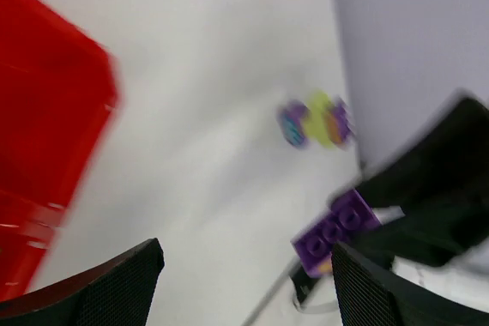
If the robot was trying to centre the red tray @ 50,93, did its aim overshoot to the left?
no
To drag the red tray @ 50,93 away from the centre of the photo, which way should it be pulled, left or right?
left
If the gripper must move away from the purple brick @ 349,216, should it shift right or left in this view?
left
